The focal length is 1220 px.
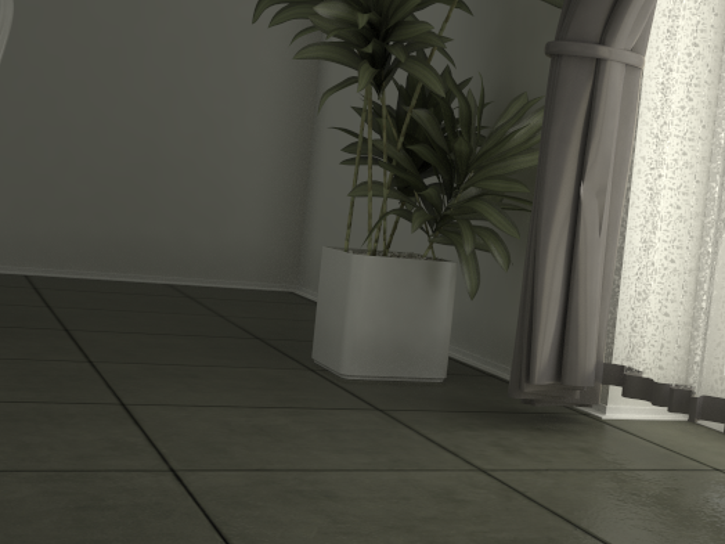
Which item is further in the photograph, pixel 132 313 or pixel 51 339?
pixel 132 313

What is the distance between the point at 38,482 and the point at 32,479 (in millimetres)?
21

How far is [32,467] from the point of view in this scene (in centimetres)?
221

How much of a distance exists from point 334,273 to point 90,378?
796mm

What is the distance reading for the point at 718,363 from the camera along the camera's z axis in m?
2.67

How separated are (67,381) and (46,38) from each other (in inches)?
114

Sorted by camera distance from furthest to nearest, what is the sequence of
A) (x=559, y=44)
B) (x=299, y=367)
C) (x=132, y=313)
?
(x=132, y=313) → (x=299, y=367) → (x=559, y=44)

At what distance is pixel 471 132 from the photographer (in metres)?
3.44

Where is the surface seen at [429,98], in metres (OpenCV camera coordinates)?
(0.21, -0.54, 3.83)

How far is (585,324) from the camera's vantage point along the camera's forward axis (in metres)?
2.92

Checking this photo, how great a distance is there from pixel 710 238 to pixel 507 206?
920 millimetres

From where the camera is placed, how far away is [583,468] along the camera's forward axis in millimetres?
2560

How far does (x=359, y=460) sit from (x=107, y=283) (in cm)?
333

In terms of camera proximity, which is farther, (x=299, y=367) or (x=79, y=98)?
(x=79, y=98)

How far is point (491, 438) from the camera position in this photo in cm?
281

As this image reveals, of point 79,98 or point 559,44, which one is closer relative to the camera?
point 559,44

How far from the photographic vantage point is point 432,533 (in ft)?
6.49

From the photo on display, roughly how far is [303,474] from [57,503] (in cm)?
49

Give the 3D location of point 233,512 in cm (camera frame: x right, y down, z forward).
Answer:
(-21, 39, 201)

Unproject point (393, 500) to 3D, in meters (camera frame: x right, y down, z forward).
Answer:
(0.06, 0.40, 2.17)

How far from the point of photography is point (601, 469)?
2.56 m

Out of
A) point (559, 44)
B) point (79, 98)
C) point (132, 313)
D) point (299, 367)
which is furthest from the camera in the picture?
point (79, 98)

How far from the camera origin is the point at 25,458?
2264 mm
